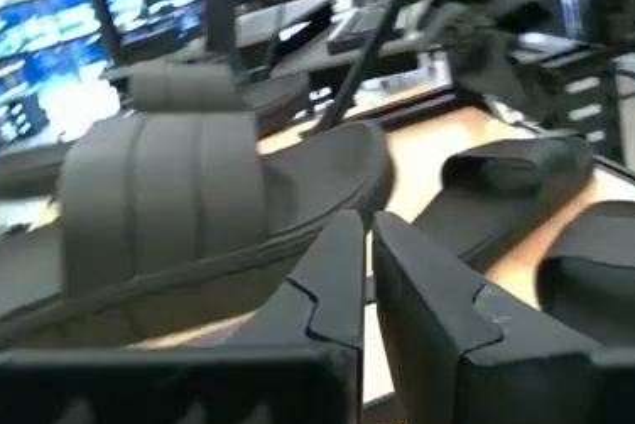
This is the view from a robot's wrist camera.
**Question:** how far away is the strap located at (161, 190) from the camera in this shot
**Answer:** 9.4 inches.

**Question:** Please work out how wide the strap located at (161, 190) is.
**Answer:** 3.4 inches.

